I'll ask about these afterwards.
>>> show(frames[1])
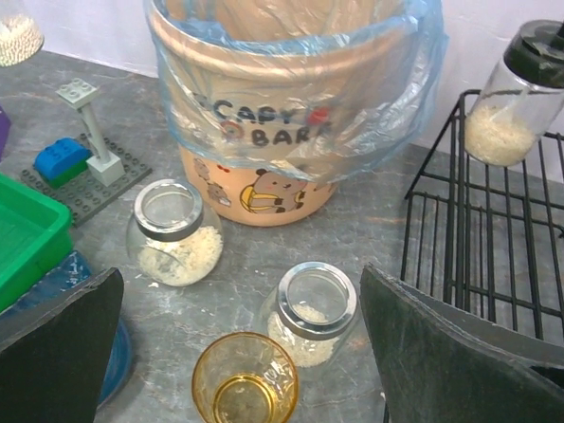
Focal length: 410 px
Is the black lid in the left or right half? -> right
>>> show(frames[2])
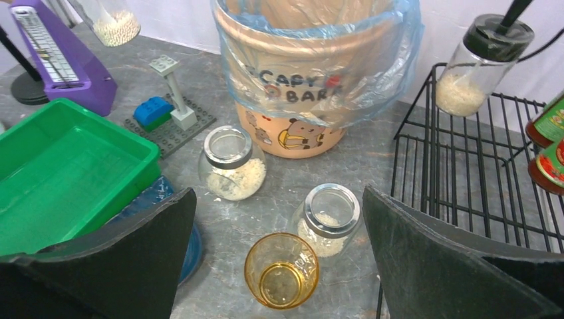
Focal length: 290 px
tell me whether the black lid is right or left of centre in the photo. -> right
